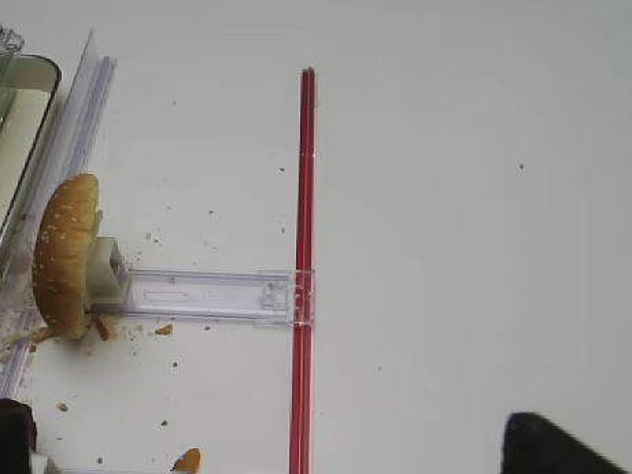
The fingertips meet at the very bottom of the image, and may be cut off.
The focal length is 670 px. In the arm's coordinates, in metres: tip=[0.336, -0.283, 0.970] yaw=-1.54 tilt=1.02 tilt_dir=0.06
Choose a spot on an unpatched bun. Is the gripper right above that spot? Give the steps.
Unpatched bun: at (69, 222)
Spot straight below the gripper: below the image
Gap right in the image: about -0.106 m
Gap up in the image: about 0.182 m
Image right, in the arm's axes = (cos(yaw), sin(yaw)) = (cos(-1.54), sin(-1.54)) = (0.031, -1.000)
Image up, in the arm's axes = (-sin(yaw), cos(yaw)) = (1.000, 0.031)
Move = gap right * image right + gap up * image up = -0.106 * (0.031, -1.000) + 0.182 * (1.000, 0.031) = (0.179, 0.112) m
New position = tip + move = (0.336, -0.283) + (0.179, 0.112) = (0.515, -0.171) m
Length of the move = sqrt(0.179^2 + 0.112^2) = 0.211 m
Lined up (within 0.02 m)? 0.211 >= 0.02, so no
